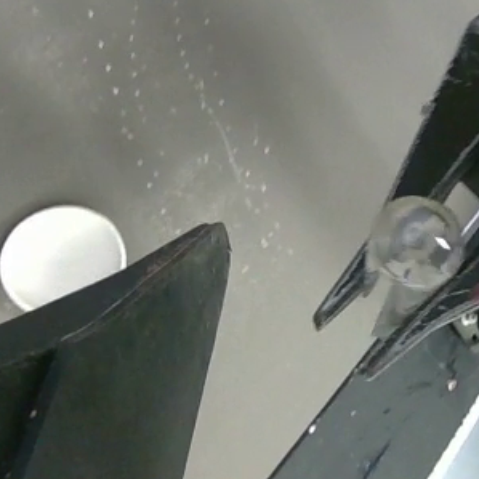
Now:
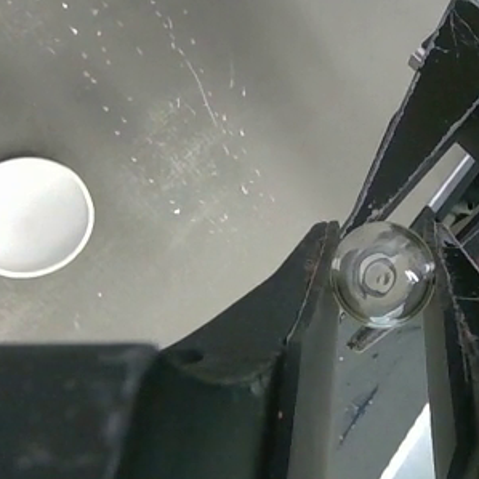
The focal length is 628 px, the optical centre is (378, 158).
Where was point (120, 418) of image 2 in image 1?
on the gripper
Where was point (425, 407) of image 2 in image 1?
[435, 467]
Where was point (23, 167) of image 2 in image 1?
[63, 215]
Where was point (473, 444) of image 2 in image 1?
on the gripper
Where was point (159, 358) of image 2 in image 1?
on the gripper
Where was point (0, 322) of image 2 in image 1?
hidden
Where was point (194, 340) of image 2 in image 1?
on the gripper
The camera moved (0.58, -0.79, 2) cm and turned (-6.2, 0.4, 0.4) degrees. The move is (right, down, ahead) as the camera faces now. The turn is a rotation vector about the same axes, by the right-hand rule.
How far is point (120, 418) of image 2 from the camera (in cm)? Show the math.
In image 1: it moves with the camera, so can't triangulate
Estimated depth ≈ 3.7 cm
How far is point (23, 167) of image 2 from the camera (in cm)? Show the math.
In image 1: (63, 215)
Lens distortion: small
Without the rotation = (63, 215) rotated by (6.2, -0.4, -0.4) degrees = (59, 149)
Shift in x = 59 - 23 = 36 px
Pixels from centre = 59 - 378 = -319 px
Depth = (focal length · move right - pixels from centre · move ahead) / shift = (628 · 0.58 - (-319) · 2) / 36 = (364.24 - (-638)) / 36 = 1002.24 / 36 = 27.8 cm
